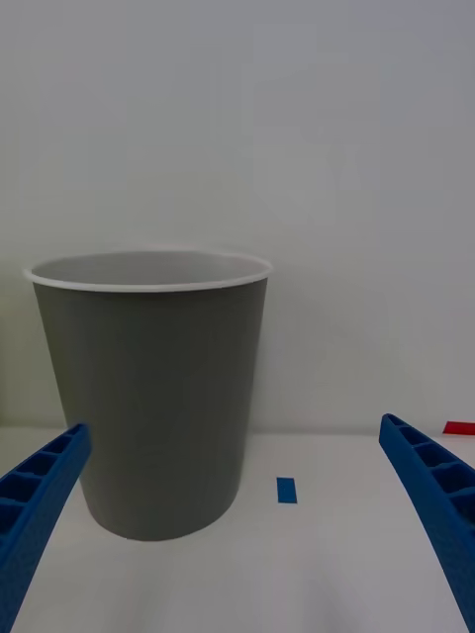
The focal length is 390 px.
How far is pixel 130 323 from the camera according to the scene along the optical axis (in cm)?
25.5

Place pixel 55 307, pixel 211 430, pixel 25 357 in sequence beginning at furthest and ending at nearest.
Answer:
pixel 25 357 > pixel 211 430 > pixel 55 307

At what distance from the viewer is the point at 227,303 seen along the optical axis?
10.81 inches

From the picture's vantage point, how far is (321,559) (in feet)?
1.054

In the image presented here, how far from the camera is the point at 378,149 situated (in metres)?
0.399

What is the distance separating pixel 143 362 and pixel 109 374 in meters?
0.028

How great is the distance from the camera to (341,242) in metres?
0.428

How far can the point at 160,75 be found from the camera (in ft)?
1.239

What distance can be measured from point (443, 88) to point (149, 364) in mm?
389

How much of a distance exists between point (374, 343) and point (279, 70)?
1.032 feet

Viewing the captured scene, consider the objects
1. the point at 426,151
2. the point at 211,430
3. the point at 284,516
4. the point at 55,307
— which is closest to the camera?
the point at 55,307

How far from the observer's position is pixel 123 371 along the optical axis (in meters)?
0.272

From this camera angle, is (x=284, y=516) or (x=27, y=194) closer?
(x=284, y=516)

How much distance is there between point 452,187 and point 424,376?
224mm

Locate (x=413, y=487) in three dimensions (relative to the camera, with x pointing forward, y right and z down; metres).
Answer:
(0.122, 0.056, 0.054)

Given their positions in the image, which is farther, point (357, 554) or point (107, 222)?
point (107, 222)

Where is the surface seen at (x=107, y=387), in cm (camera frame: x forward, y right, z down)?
(28.0, -9.3, 5.1)

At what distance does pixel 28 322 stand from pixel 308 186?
357mm

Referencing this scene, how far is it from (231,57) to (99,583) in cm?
47.4

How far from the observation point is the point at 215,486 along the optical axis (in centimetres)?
34.2

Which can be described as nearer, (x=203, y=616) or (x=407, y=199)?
(x=203, y=616)

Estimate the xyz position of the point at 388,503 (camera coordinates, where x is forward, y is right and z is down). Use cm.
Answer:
(38.4, 15.2, 18.7)

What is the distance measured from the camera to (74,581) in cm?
29.6
